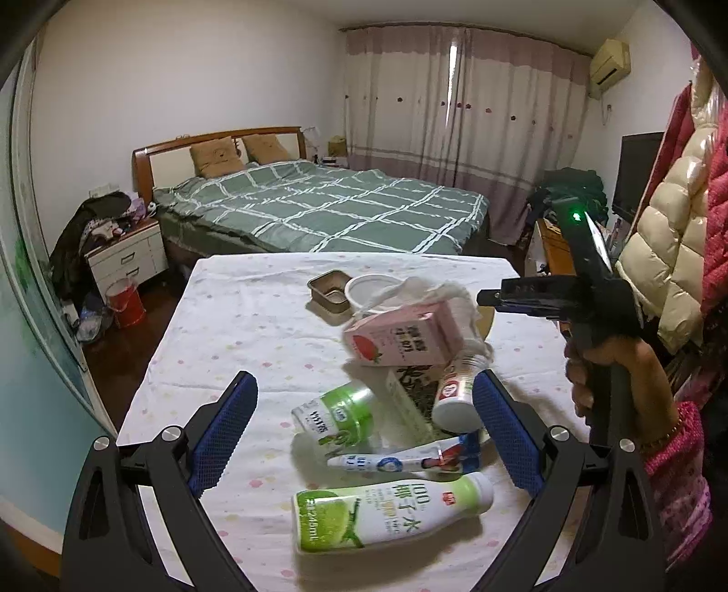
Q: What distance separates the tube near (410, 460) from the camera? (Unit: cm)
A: It's roughly 18.9 centimeters from the lens.
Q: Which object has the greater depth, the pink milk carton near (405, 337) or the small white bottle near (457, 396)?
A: I'd go with the pink milk carton.
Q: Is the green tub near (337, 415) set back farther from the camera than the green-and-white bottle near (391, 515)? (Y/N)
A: Y
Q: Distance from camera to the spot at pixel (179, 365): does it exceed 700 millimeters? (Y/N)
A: N
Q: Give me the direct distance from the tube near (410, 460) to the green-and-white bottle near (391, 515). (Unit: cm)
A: It comes to 5.2 centimeters.
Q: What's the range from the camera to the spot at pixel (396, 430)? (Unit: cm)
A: It's 25.4 centimeters away.
